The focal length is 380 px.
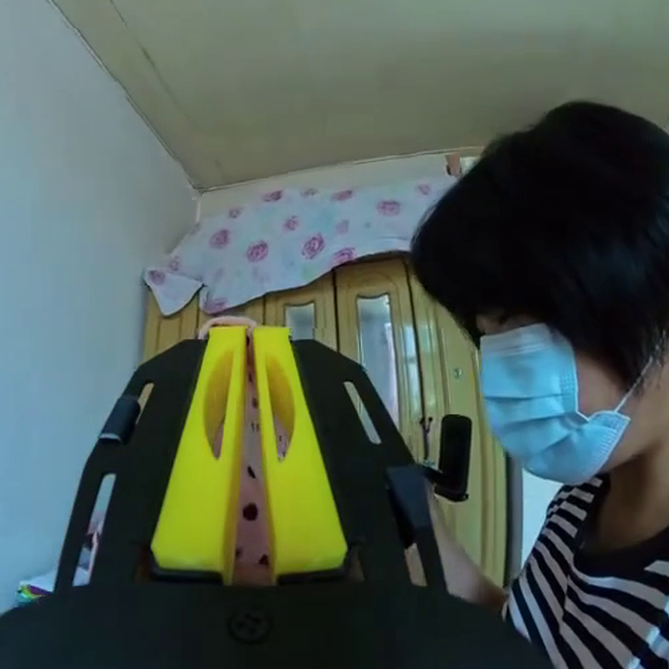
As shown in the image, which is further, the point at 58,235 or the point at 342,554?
the point at 58,235

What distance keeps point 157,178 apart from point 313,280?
1281 millimetres

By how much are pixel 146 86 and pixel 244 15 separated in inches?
30.30

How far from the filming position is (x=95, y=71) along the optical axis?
1529 millimetres

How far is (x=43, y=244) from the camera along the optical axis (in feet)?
4.143

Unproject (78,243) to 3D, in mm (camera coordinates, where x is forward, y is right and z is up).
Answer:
(1481, -1198, 449)

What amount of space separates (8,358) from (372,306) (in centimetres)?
175.6

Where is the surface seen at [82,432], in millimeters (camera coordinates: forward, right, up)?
(1437, -1144, -462)

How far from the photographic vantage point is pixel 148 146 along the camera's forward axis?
207.7 cm

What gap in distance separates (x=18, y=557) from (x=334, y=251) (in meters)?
2.135

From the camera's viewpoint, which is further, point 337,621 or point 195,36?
point 195,36

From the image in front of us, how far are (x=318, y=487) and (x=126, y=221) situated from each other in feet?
7.373

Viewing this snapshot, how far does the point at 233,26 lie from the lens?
1628 millimetres

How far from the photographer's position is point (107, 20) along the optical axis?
138.1 centimetres

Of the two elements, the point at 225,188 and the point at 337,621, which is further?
the point at 225,188

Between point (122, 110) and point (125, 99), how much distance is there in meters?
0.107

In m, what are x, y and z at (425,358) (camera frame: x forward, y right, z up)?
(1.940, 0.473, -0.122)

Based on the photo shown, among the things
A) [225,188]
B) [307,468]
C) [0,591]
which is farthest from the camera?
[225,188]

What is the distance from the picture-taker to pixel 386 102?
2.285 meters

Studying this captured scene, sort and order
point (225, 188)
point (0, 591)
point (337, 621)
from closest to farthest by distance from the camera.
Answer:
point (337, 621) < point (0, 591) < point (225, 188)

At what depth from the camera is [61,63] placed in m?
1.267

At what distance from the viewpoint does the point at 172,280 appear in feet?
6.773

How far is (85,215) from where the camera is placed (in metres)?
1.530
